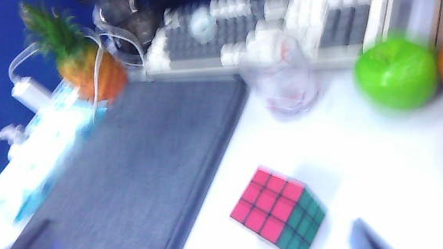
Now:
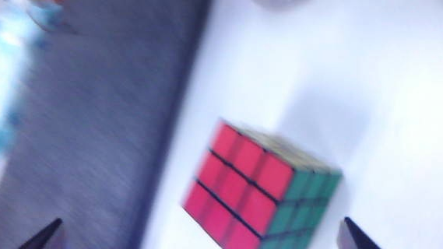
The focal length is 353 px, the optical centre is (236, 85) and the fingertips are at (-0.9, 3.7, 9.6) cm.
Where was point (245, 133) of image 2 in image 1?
[274, 174]
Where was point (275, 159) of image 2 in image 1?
[292, 185]
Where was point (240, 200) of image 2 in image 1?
[272, 206]
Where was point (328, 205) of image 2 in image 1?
[317, 231]
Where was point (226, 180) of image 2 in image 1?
[261, 197]
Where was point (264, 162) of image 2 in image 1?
[285, 187]
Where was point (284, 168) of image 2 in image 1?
[298, 188]
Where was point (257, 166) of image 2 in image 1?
[282, 189]
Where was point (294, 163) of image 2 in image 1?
[303, 188]
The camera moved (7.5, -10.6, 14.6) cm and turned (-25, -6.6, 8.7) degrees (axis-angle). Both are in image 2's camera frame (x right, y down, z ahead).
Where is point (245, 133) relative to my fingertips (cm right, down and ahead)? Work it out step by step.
In image 1: (274, 174)
Lens distortion: small
With the camera's turn undone = (274, 174) rotated by (25, 6.6, -8.7) degrees = (317, 8)
Disparity in y = 8 − 133 = -125 px
Pixels from centre = 8 − 85 = -77 px
Depth = (focal length × move down − pixels from centre × move ahead) / disparity = (353 × (-10.6) − (-77) × 14.6) / (-125) = (-3741.8 − (-1124.2)) / (-125) = -2617.6 / (-125) = 20.9 cm
Right of the camera = (x − centre x) × depth / focal length = (245 − 236) × 20.9 / 353 = 0.5 cm
Down from the camera = (y − centre y) × depth / focal length = (133 − 85) × 20.9 / 353 = 2.8 cm
Offset = (right, down, depth) − fingertips = (0.5, 2.8, 20.9) − (-0.9, 3.7, 9.6) = (1.4, -0.9, 11.3) cm
Between the fingers? no
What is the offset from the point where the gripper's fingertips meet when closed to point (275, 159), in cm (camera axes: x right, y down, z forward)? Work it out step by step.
In image 1: (292, 185)
Lens distortion: small
With the camera's turn undone = (292, 185) rotated by (25, 6.6, -8.7) degrees = (336, 16)
Disparity in y = 16 − 159 = -143 px
Pixels from centre = 16 − 85 = -69 px
Depth = (focal length × move down − pixels from centre × move ahead) / disparity = (353 × (-10.6) − (-69) × 14.6) / (-143) = (-3741.8 − (-1007.4)) / (-143) = -2734.4 / (-143) = 19.1 cm
Right of the camera = (x − centre x) × depth / focal length = (275 − 236) × 19.1 / 353 = 2.1 cm
Down from the camera = (y − centre y) × depth / focal length = (159 − 85) × 19.1 / 353 = 4.0 cm
Offset = (right, down, depth) − fingertips = (2.1, 4.0, 19.1) − (-0.9, 3.7, 9.6) = (3.0, 0.3, 9.5) cm
Between the fingers? no
